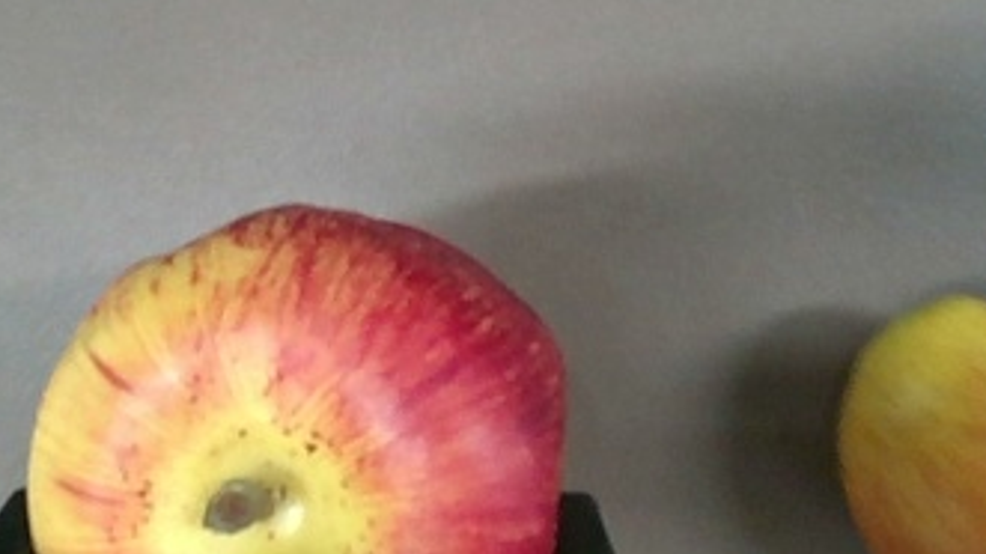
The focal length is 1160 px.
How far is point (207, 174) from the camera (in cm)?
26.0
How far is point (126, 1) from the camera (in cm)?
26.6
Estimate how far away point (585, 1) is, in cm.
25.0
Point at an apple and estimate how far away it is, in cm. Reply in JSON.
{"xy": [293, 478], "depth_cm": 12.7}
